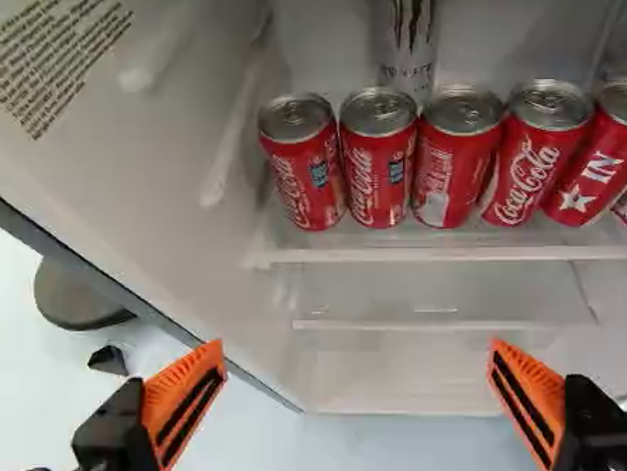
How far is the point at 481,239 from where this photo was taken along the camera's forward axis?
280 mm

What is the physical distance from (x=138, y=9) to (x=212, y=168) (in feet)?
0.314

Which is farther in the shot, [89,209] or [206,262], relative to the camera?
[206,262]

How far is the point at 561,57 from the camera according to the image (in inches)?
15.26

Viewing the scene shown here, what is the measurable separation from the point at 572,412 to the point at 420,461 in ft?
1.652

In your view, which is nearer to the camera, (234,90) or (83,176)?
(83,176)

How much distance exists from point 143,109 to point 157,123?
0.036ft

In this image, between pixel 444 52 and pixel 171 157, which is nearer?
pixel 171 157

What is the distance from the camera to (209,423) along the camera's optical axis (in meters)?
0.588

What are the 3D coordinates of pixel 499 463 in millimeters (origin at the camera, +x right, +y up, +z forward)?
(295, -362, 468)

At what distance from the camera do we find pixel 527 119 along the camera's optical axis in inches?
8.48

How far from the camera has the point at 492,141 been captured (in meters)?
0.224

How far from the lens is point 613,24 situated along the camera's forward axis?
35.1cm

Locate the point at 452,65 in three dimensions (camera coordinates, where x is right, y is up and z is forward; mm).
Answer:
(171, 205, 417)

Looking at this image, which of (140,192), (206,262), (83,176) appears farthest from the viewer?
(206,262)

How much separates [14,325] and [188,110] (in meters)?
0.844

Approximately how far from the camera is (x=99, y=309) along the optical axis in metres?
0.691

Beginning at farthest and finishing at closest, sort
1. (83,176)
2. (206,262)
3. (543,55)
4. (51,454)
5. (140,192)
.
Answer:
(51,454) > (543,55) > (206,262) > (140,192) > (83,176)

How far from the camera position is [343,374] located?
588 mm

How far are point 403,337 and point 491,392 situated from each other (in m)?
0.178

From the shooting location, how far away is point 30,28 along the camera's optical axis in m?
0.137

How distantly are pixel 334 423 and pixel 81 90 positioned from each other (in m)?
0.566

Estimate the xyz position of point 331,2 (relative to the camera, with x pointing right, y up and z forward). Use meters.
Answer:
(0.022, 0.247, 0.388)
